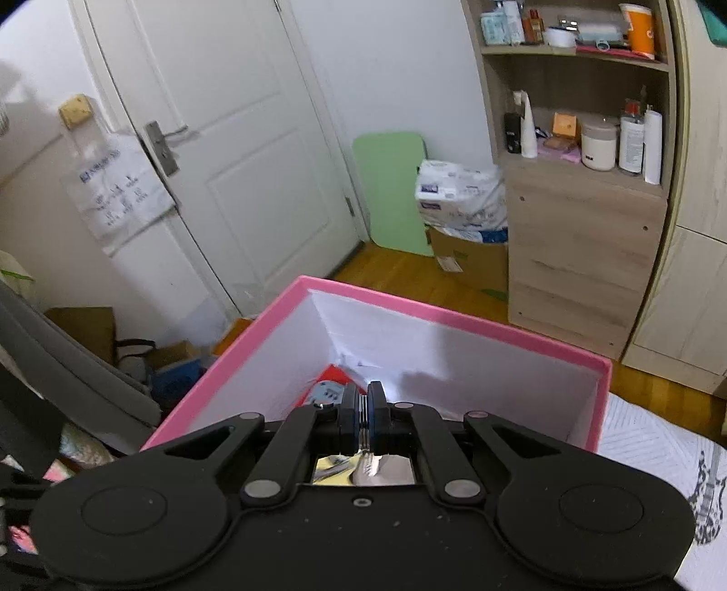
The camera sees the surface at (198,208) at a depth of 111.7 cm.
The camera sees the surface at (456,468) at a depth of 6.6 cm.
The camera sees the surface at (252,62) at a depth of 104.8 cm.
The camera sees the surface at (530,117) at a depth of 71.3 cm.
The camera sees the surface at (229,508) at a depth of 5.2 cm.
